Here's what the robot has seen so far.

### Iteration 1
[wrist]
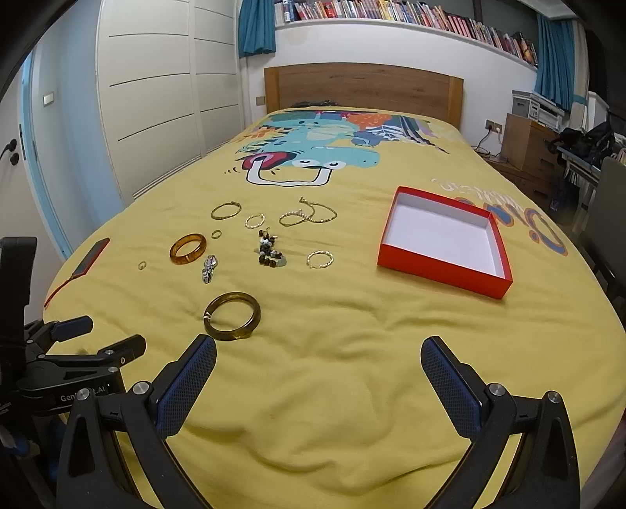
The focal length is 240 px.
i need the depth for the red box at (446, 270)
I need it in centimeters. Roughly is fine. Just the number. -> 29

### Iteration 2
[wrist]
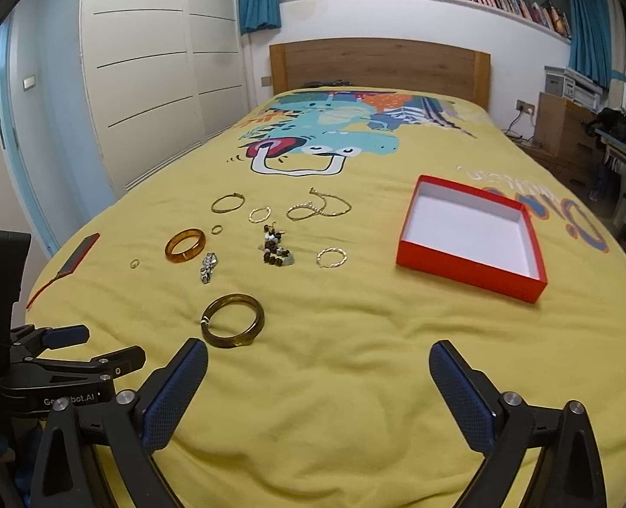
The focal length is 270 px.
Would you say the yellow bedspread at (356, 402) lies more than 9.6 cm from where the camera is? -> yes
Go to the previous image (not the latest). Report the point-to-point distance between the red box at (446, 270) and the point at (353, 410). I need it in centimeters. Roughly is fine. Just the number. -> 21
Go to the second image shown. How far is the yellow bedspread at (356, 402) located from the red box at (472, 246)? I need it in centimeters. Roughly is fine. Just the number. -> 28
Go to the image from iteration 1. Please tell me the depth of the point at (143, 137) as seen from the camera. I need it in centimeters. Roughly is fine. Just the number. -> 86
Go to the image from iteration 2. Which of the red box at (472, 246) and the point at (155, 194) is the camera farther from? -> point at (155, 194)
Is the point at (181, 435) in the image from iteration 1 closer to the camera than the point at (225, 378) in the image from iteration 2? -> yes
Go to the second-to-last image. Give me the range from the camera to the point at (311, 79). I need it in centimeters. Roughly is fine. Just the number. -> 146
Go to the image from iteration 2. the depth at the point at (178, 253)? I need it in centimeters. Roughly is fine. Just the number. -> 40
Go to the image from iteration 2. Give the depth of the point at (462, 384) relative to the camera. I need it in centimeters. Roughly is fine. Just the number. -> 7
